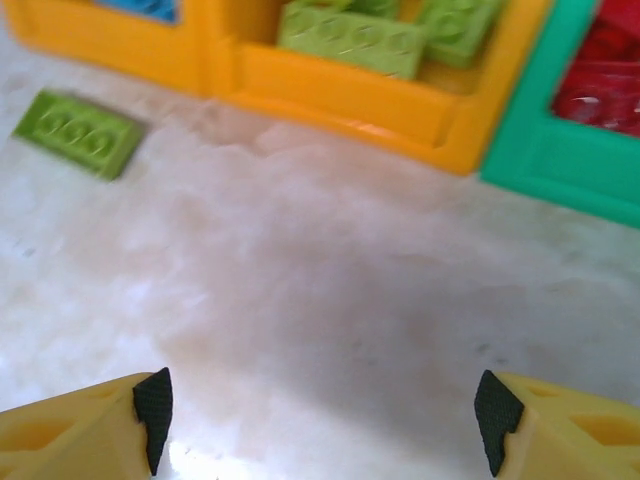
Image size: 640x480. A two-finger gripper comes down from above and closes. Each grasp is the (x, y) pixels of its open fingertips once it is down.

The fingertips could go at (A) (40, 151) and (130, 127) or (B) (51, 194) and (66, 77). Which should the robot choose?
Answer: B

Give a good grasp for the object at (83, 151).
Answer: [[58, 183], [110, 98]]

